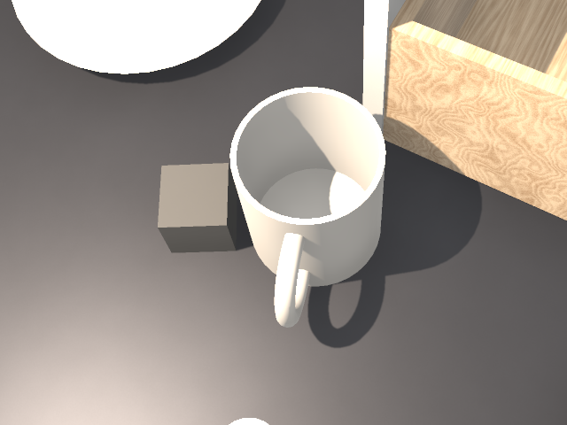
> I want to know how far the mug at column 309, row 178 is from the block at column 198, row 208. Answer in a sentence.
Measured point to point, the mug at column 309, row 178 and the block at column 198, row 208 are 7.4 cm apart.
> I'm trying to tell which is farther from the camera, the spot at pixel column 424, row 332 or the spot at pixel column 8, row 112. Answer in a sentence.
For the spot at pixel column 424, row 332 versus the spot at pixel column 8, row 112, the deeper object is the spot at pixel column 8, row 112.
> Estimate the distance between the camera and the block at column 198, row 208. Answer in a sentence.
The depth of the block at column 198, row 208 is 44.4 cm.
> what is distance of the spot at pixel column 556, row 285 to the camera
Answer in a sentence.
Seen from the camera, the spot at pixel column 556, row 285 lies at a depth of 44.9 cm.
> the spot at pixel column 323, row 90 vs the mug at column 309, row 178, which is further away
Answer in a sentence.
Ranking the spot at pixel column 323, row 90 and the mug at column 309, row 178 by depth, the farther comes out as the mug at column 309, row 178.
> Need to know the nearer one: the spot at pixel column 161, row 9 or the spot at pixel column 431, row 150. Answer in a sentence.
Between the spot at pixel column 161, row 9 and the spot at pixel column 431, row 150, the one closer to the camera is the spot at pixel column 431, row 150.
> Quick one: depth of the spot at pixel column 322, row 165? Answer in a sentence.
The spot at pixel column 322, row 165 lies at roughly 48.1 cm from the camera.
